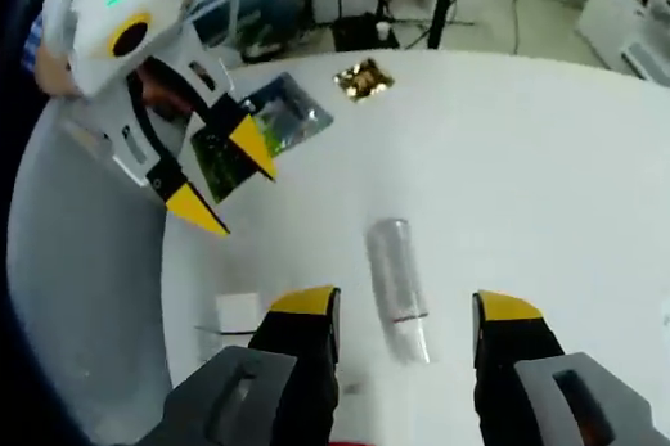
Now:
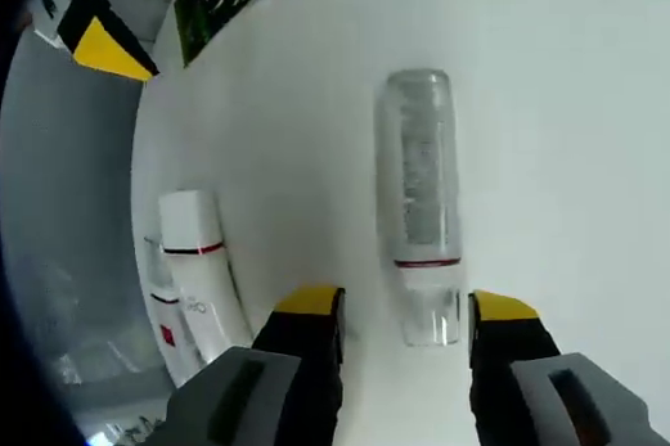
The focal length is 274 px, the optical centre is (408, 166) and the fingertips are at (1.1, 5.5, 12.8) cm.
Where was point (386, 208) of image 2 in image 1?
[381, 298]
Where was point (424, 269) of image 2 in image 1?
[410, 321]
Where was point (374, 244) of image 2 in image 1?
[377, 319]
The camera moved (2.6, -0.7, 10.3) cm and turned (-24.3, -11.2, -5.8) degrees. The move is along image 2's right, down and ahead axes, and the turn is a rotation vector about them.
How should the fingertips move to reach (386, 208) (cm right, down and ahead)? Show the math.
Same point in image 1: (381, 298)
Lens distortion: too large to triangulate
Estimated depth ≈ 13.4 cm
Right of the camera = (x - centre x) * depth / focal length = (386 - 408) * 13.4 / 274 = -1.1 cm
Down from the camera = (y - centre y) * depth / focal length = (208 - 166) * 13.4 / 274 = 2.1 cm
From the fingertips = (right, down, depth) - fingertips = (-1.1, 2.1, 13.4) - (1.1, 5.5, 12.8) = (-2.2, -3.4, 0.6) cm
Between the fingers? no
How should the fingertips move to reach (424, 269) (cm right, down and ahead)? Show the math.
Same point in image 1: (410, 321)
Lens distortion: too large to triangulate
Estimated depth ≈ 10.7 cm
Right of the camera ≈ 0.7 cm
Down from the camera ≈ 4.2 cm
From the fingertips = (right, down, depth) - fingertips = (0.7, 4.2, 10.7) - (1.1, 5.5, 12.8) = (-0.4, -1.3, -2.1) cm
Between the fingers? maybe
